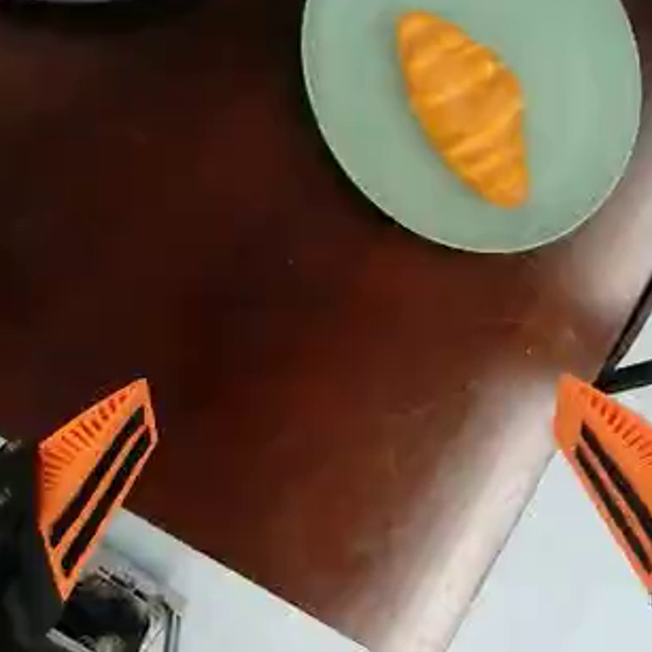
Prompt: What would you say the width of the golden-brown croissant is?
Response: 6.8 cm

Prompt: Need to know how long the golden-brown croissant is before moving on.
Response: 11.0 cm

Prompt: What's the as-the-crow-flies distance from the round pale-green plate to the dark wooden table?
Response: 14.5 cm

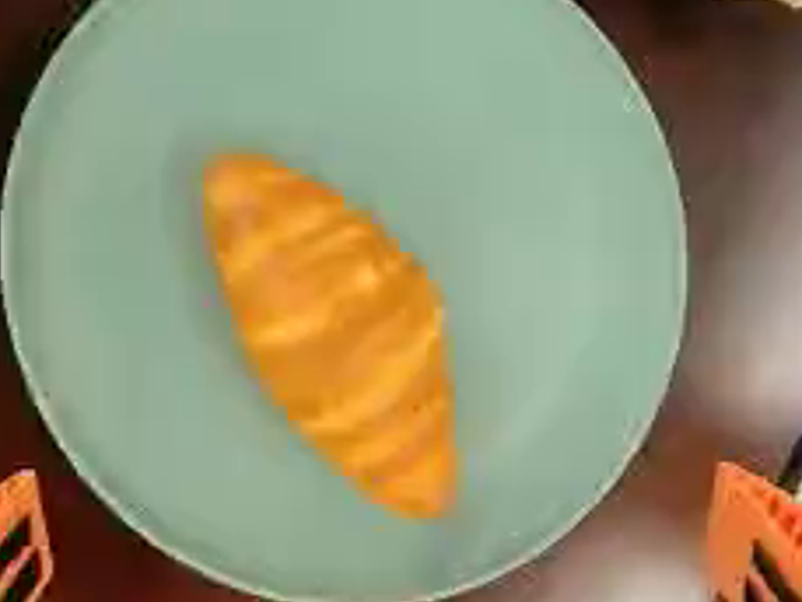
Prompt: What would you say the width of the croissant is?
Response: 6.6 cm

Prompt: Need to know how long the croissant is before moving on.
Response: 11.9 cm

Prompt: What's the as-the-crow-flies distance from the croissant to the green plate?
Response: 11.5 cm

